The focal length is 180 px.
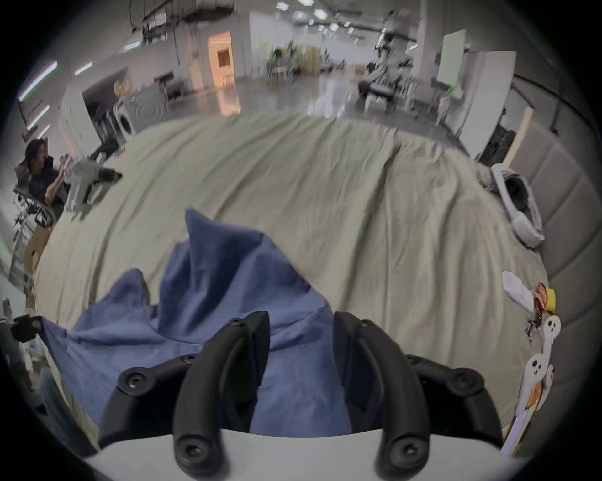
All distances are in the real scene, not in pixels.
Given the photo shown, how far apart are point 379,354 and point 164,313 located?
222mm

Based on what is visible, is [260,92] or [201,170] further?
[260,92]

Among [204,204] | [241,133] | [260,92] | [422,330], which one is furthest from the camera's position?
[260,92]

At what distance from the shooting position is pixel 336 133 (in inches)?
16.57

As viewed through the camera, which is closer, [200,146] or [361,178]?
[361,178]

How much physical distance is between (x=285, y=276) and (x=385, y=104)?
3.166 m

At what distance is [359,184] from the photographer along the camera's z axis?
29.3 centimetres

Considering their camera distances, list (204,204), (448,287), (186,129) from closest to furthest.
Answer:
(448,287), (204,204), (186,129)

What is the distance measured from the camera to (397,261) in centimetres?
21.2

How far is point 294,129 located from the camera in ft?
1.429

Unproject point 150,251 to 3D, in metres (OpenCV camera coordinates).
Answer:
(-0.238, 0.017, 0.217)

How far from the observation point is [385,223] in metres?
0.246

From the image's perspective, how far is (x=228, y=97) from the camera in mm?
3003

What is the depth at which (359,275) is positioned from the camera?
203 millimetres

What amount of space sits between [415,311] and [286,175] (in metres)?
0.292

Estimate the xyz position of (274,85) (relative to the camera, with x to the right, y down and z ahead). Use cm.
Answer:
(-66.9, -398.7, 339.6)

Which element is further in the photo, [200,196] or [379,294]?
[200,196]

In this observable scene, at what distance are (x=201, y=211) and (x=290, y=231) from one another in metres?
0.155

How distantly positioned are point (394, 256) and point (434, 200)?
0.178m

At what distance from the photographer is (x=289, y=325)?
0.180m

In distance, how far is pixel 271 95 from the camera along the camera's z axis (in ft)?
9.077

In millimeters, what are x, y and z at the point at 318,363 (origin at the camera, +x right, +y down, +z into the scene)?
(17, 118, 146)

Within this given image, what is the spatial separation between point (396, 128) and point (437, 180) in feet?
6.923
